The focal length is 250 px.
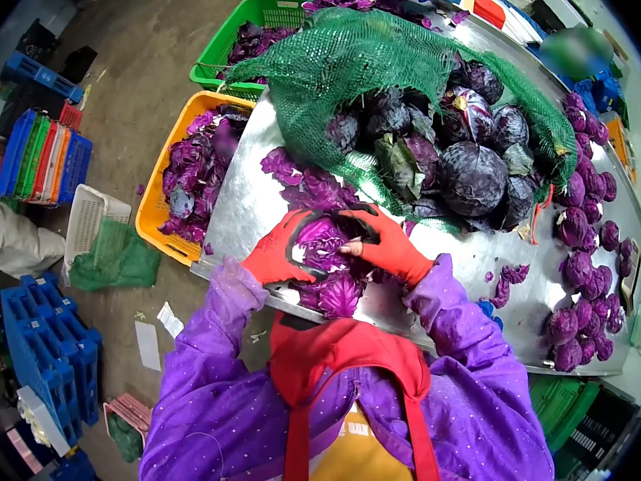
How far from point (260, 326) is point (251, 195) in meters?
0.926

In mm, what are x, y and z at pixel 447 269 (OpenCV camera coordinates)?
(187, 42, 328)

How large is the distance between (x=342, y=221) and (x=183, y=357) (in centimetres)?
33.5

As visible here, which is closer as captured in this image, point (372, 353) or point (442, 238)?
point (372, 353)

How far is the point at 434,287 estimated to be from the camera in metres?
0.319

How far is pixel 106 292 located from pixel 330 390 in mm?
1708

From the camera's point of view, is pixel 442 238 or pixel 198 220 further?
pixel 198 220

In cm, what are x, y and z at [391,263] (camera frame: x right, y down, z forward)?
(10.5, 3.5, 35.6)

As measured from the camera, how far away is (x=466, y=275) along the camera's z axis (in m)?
0.507

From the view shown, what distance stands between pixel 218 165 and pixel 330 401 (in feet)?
2.482

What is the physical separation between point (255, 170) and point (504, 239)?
2.055 feet

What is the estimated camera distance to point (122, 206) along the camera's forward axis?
1.109 metres

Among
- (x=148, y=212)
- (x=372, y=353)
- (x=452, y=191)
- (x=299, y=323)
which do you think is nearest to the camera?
(x=372, y=353)

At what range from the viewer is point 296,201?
0.475 meters

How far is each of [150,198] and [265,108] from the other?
1.827 feet

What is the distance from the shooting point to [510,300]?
1.658 feet

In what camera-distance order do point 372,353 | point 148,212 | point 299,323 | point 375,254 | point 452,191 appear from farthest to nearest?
point 148,212 → point 299,323 → point 452,191 → point 375,254 → point 372,353

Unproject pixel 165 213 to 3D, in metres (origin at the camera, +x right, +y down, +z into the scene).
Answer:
(-0.607, -0.109, 0.828)

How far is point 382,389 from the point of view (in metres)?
0.242

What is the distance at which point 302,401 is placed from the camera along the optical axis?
0.653 ft

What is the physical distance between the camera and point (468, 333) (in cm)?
28.5

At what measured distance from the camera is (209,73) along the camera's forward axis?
0.689 metres

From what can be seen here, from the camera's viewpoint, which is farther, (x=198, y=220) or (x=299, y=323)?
(x=198, y=220)
